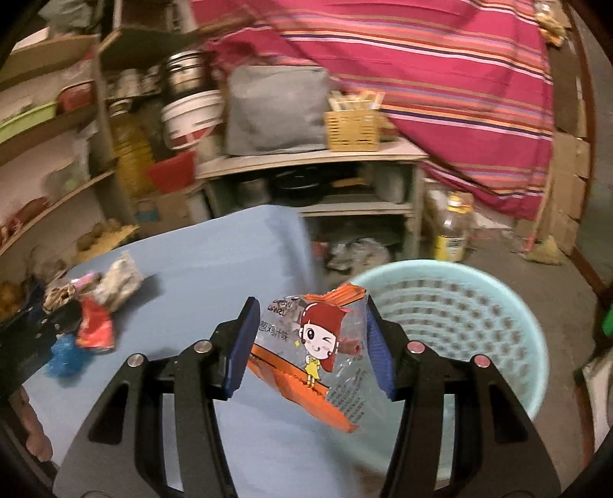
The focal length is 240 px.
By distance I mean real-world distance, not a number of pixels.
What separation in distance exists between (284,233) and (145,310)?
29.2cm

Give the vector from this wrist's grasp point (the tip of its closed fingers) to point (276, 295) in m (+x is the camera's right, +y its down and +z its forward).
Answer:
(-0.039, 0.029, 0.168)

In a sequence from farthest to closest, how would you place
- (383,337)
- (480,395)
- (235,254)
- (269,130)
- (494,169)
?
(494,169) → (269,130) → (235,254) → (383,337) → (480,395)

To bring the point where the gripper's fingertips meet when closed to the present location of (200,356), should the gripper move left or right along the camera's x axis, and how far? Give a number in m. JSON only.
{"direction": "left", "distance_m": 0.035}

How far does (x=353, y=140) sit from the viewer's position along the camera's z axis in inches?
26.40

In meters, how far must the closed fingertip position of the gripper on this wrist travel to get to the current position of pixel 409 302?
0.230

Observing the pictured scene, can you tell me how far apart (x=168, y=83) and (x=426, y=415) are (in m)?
1.232

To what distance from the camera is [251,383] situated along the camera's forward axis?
0.636 feet

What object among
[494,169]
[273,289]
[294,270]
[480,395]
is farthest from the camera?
[494,169]

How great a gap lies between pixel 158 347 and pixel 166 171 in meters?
0.752

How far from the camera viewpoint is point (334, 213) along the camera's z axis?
82.5 cm

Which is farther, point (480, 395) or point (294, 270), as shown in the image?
point (294, 270)

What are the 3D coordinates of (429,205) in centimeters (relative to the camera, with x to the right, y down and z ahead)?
(58.0, -18.2, 100.1)

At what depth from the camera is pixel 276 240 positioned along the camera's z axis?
41.7 centimetres

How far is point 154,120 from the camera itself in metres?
0.928

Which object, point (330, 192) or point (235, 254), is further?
point (330, 192)

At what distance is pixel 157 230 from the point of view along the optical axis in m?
0.829

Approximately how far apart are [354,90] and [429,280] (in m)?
0.898

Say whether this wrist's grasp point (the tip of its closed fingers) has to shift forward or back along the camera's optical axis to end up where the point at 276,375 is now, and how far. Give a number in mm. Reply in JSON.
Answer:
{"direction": "back", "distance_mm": 36}

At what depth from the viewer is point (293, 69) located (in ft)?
2.117

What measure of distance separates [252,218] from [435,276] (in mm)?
385

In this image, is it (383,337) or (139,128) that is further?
(139,128)

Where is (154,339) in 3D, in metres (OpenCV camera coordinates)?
(-0.204, 0.128, 0.252)

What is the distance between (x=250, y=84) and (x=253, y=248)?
0.677 m

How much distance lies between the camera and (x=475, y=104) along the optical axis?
2.385ft

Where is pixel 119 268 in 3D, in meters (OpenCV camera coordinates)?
(-0.332, 0.043, 0.322)

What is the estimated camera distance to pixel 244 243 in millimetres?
425
